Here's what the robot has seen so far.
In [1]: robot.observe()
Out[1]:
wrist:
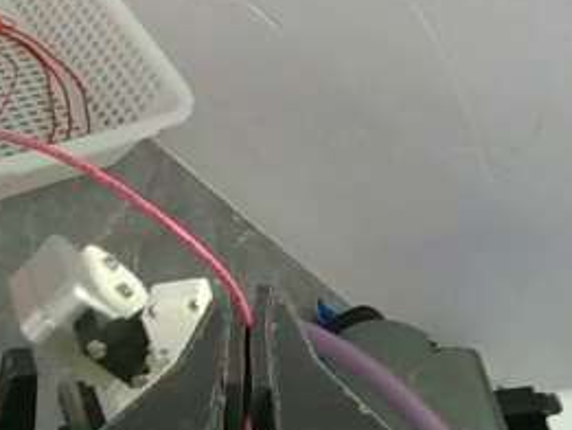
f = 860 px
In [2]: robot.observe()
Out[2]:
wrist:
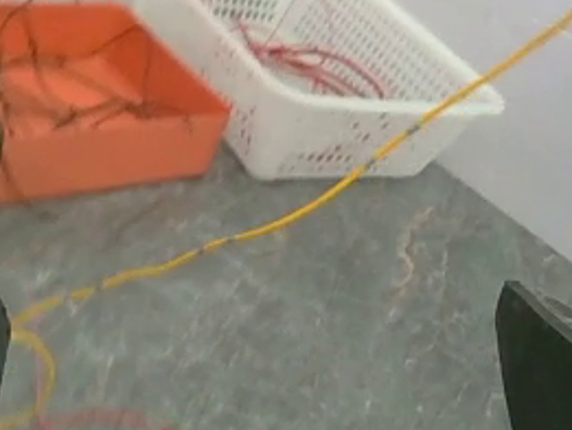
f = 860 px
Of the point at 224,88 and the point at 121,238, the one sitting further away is the point at 224,88.
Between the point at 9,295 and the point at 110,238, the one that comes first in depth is the point at 9,295.
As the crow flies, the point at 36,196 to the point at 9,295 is 96 millimetres.
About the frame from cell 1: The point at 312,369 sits 106 millimetres from the camera.
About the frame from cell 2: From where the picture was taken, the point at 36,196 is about 584 millimetres away.
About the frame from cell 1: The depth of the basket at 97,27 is 808 millimetres.
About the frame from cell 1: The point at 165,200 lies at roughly 818 millimetres from the camera.
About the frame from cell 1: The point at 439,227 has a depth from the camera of 811 millimetres.
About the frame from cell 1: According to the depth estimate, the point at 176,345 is 265 millimetres from the camera.
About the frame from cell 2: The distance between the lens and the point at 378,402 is 554 millimetres.
